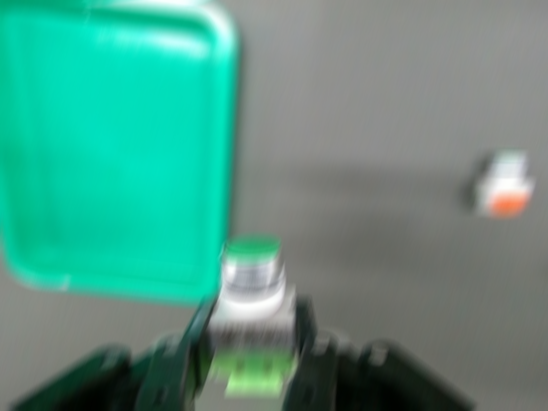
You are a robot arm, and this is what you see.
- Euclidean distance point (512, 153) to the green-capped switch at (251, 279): 37 centimetres
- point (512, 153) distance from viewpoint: 37 centimetres
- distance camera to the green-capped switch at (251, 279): 14 centimetres
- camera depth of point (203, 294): 41 centimetres
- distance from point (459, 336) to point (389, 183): 25 centimetres
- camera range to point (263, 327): 14 centimetres
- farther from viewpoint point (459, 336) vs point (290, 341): point (459, 336)
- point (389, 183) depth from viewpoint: 39 centimetres
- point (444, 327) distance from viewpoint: 45 centimetres
